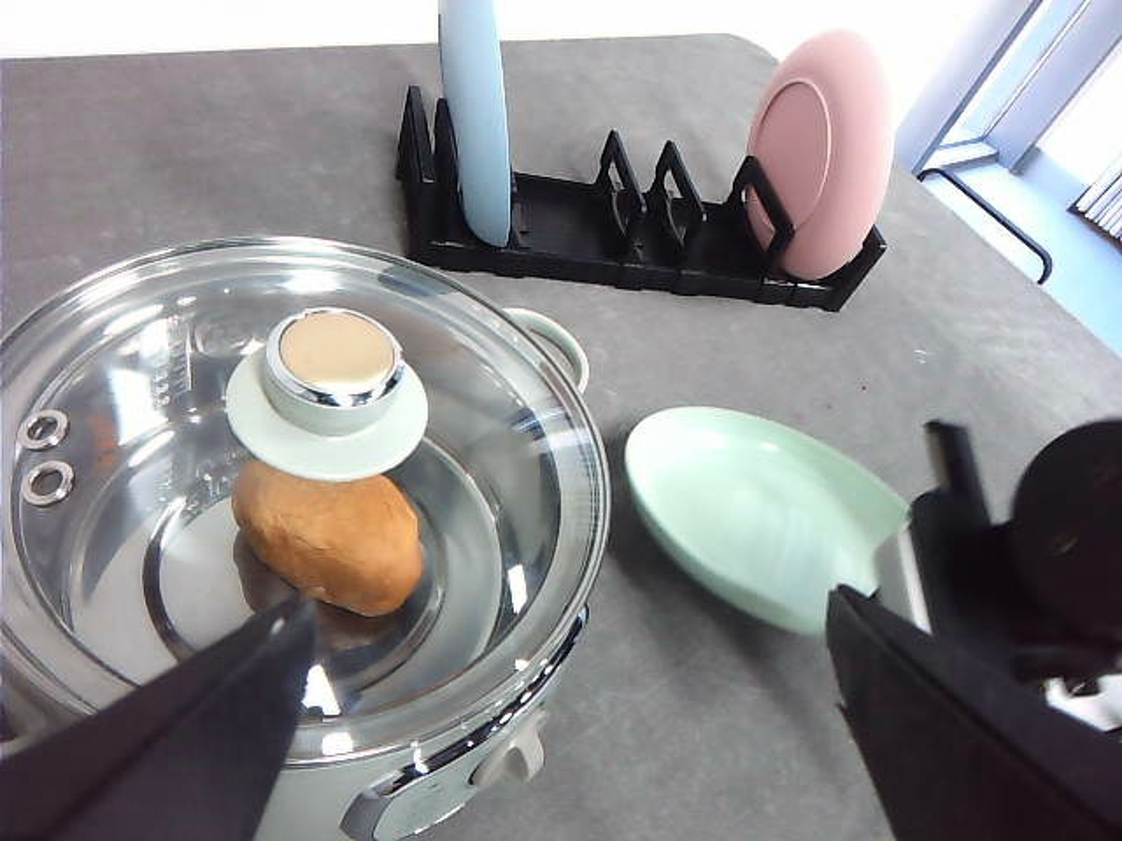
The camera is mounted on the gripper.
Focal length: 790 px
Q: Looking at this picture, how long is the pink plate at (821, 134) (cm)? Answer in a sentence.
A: I'd put the pink plate at (821, 134) at 18.9 cm.
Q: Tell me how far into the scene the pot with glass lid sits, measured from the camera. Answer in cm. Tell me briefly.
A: Estimated at 35.7 cm.
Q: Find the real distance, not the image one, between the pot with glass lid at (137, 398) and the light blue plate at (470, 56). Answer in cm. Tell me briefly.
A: Close to 28.2 cm.
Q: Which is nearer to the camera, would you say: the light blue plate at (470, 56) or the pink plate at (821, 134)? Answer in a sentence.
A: That would be the light blue plate.
